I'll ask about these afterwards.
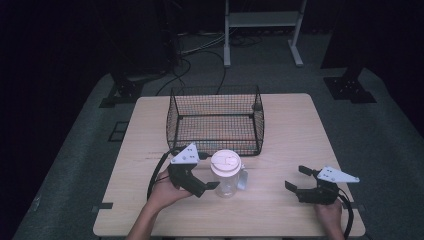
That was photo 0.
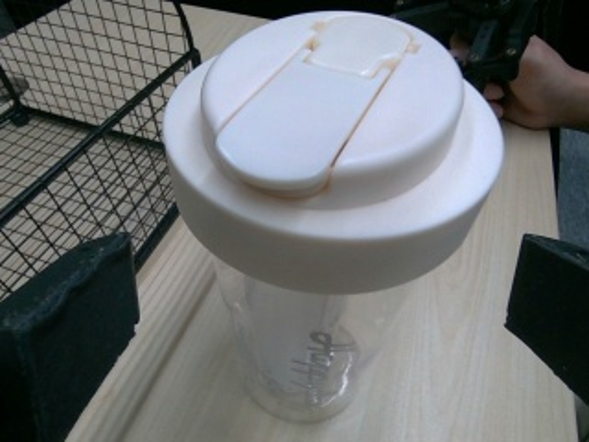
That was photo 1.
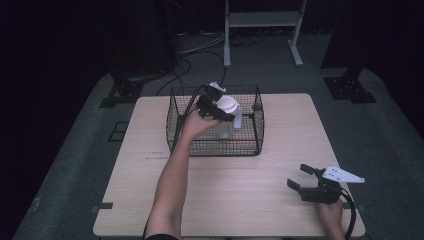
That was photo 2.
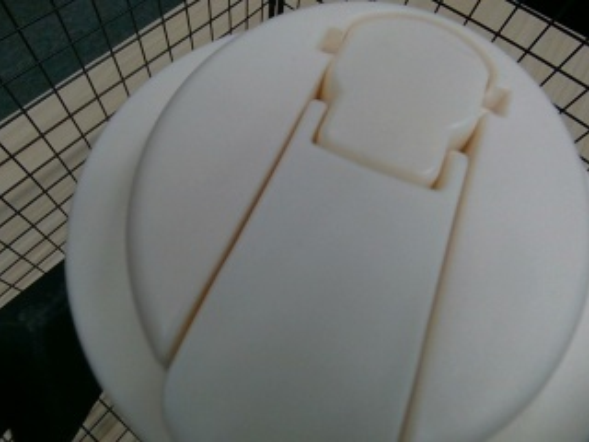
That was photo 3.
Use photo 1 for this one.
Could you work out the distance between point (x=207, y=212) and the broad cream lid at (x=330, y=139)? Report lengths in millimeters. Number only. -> 30
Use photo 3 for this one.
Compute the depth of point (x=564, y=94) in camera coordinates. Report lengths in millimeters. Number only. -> 337
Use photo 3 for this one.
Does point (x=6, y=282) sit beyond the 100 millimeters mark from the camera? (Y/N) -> Y
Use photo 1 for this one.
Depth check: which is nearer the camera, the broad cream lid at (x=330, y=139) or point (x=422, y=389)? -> broad cream lid at (x=330, y=139)
